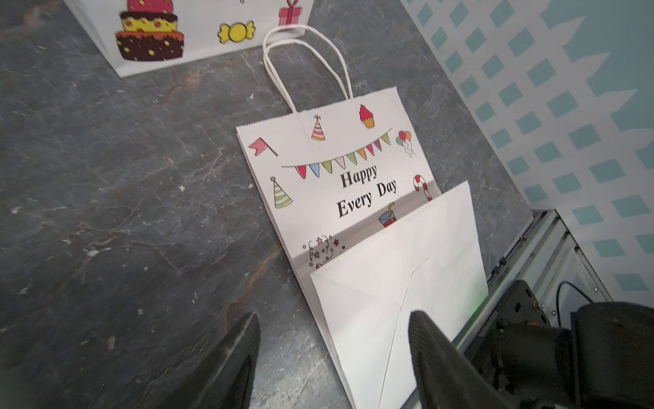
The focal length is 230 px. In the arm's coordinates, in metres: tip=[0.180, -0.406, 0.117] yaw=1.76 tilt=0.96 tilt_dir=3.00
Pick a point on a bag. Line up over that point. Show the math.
Bag: pixel (146, 36)
Going straight down, the gripper lands at: (275, 318)
Offset right in the image ~ -0.127 m
Offset up in the image ~ 0.190 m
Image right, in the arm's axes = (cos(yaw), sin(yaw)) = (cos(1.76), sin(1.76)) = (-0.188, 0.982)
Image up, in the arm's axes = (-sin(yaw), cos(yaw)) = (-0.982, -0.188)
Move = offset right * image right + offset up * image up = -0.127 * (-0.188, 0.982) + 0.190 * (-0.982, -0.188) = (-0.163, -0.160) m
Target = tip + move = (0.180, -0.406) + (-0.163, -0.160) = (0.017, -0.566) m
Distance to move = sqrt((-0.163)**2 + (-0.160)**2) = 0.228 m
Lined up before the move (within 0.02 m)? 0.228 >= 0.02, so no
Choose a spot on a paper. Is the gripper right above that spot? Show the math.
Paper: pixel (416, 266)
Going straight down, the gripper lands at: (275, 318)
Offset right in the image ~ 0.140 m
Offset up in the image ~ 0.044 m
Image right, in the arm's axes = (cos(yaw), sin(yaw)) = (cos(1.76), sin(1.76)) = (-0.188, 0.982)
Image up, in the arm's axes = (-sin(yaw), cos(yaw)) = (-0.982, -0.188)
Move = offset right * image right + offset up * image up = 0.140 * (-0.188, 0.982) + 0.044 * (-0.982, -0.188) = (-0.070, 0.129) m
Target = tip + move = (0.180, -0.406) + (-0.070, 0.129) = (0.110, -0.277) m
Distance to move = sqrt((-0.070)**2 + 0.129**2) = 0.147 m
Lined up (within 0.02 m)? 0.147 >= 0.02, so no
